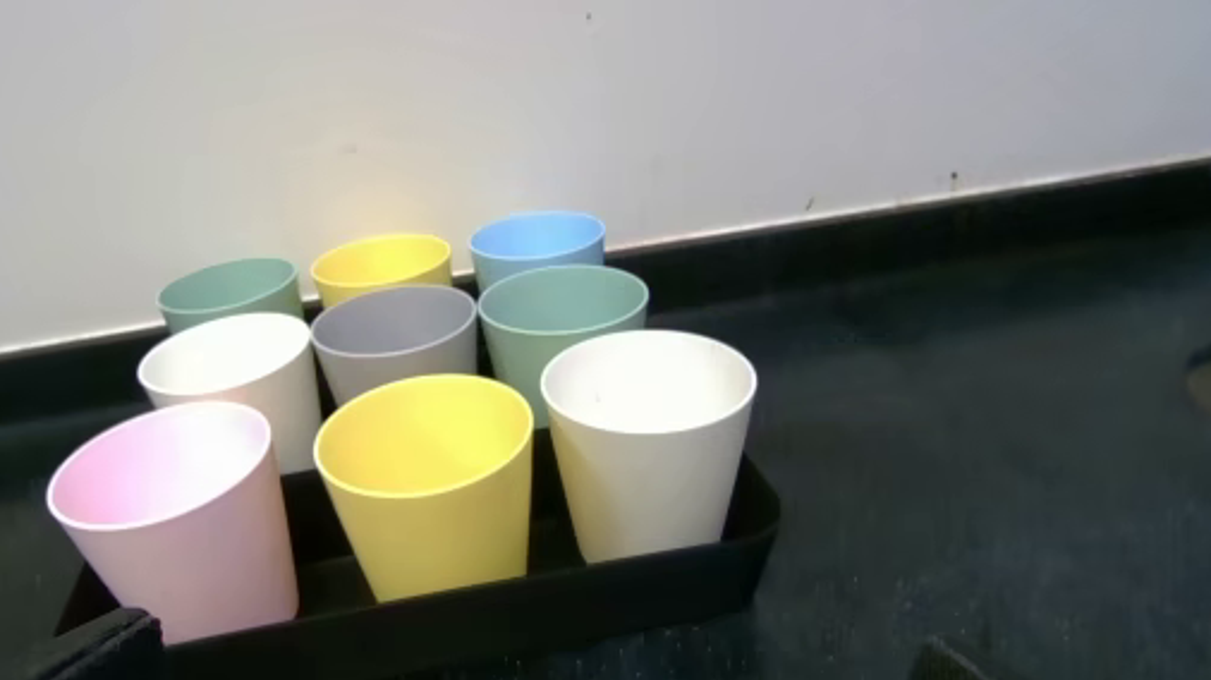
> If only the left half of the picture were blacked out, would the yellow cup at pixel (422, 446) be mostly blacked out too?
Yes.
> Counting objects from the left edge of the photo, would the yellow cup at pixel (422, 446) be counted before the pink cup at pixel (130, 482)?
No.
